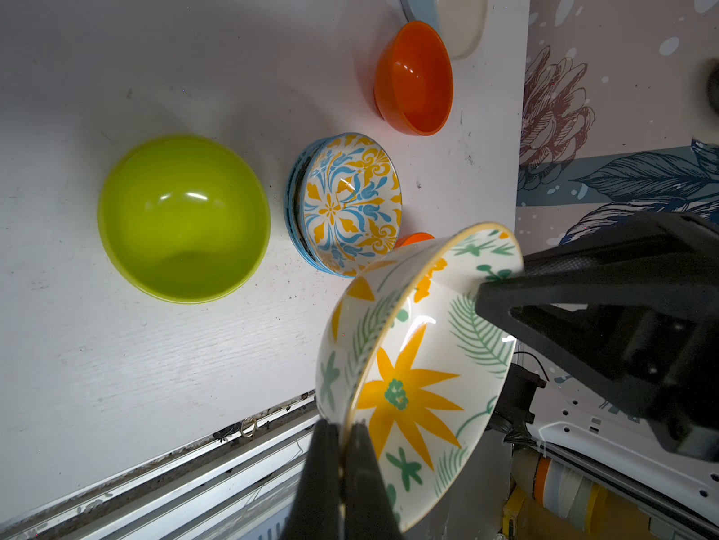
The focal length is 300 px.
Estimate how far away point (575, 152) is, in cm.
60.3
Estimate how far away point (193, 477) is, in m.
0.287
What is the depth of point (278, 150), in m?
0.303
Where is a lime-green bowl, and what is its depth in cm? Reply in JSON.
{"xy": [182, 209], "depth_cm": 24.7}
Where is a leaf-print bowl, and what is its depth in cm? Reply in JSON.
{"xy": [344, 195], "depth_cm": 30.4}
